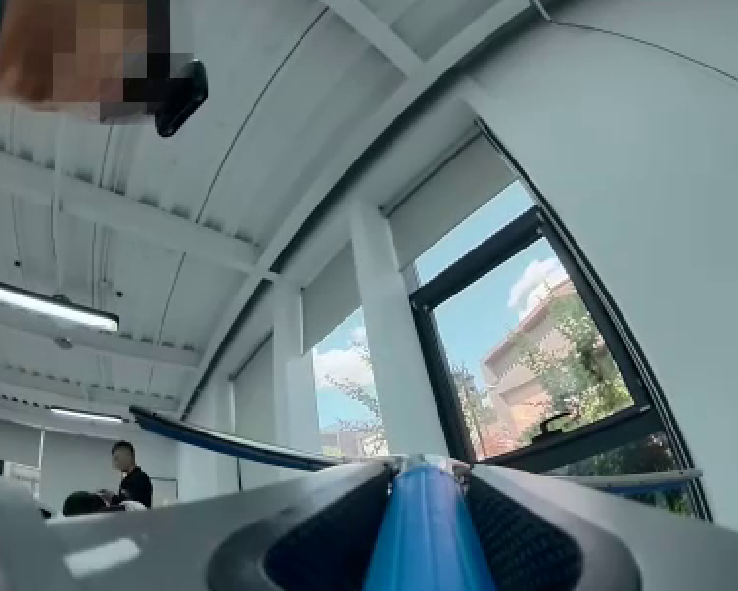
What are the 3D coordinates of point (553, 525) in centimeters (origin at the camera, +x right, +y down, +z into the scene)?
(4.1, 5.4, 4.8)

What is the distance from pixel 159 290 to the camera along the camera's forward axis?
8.321 feet

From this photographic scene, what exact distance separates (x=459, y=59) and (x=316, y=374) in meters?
1.975

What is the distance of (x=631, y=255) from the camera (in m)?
0.527

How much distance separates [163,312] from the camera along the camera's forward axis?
2.780 m

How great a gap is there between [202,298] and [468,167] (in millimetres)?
2533

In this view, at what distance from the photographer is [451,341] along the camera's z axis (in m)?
1.329

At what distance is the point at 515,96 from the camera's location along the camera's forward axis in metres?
0.988

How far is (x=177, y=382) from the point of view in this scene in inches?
151.77

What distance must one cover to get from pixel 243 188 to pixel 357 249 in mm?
994

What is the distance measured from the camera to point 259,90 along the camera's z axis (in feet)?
4.755

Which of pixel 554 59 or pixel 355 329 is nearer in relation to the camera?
pixel 554 59

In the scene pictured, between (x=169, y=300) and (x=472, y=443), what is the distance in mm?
2871

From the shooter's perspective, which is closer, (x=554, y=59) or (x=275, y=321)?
(x=554, y=59)

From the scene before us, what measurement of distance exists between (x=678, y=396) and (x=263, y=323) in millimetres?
2760

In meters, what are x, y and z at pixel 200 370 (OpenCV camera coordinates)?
(-2.056, 0.862, 3.395)

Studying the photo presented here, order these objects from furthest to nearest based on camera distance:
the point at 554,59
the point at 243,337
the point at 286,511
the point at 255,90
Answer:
the point at 243,337 → the point at 255,90 → the point at 554,59 → the point at 286,511

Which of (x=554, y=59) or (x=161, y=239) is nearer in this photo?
(x=554, y=59)

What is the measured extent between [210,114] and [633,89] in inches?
76.50

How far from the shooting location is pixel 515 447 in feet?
3.051

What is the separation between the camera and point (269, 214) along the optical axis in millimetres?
2122

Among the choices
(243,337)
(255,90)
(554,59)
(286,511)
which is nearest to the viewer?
(286,511)

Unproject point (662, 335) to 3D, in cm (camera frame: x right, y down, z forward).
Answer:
(61.2, 7.4, 42.9)
